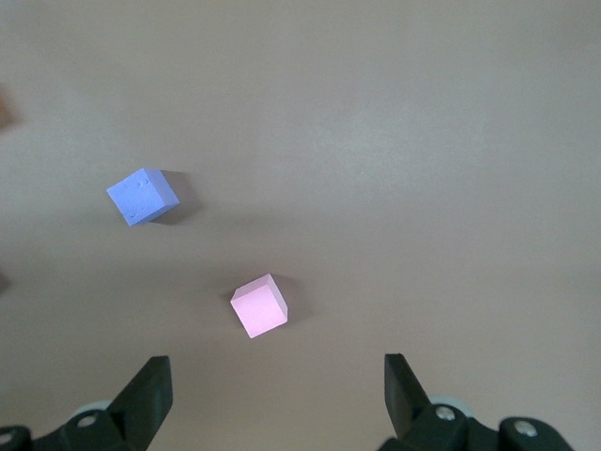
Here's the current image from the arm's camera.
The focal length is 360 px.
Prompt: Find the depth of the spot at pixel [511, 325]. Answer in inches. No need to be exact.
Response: 23

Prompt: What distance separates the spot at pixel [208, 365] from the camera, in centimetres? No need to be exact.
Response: 59

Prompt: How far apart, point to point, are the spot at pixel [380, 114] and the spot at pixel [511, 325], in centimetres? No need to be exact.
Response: 39

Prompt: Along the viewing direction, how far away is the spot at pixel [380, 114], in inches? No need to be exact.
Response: 21

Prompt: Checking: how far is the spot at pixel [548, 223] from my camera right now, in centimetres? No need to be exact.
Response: 55

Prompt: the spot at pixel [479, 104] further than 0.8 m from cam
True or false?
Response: false

